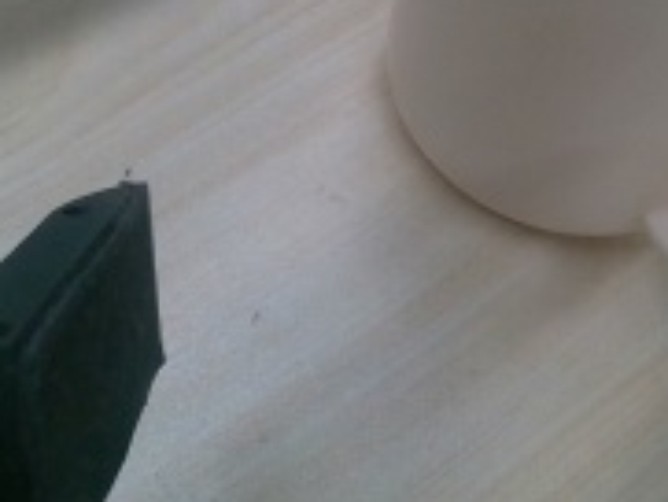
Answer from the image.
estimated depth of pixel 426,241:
17.4 centimetres
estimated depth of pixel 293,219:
17.4 centimetres
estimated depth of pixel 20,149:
17.6 centimetres
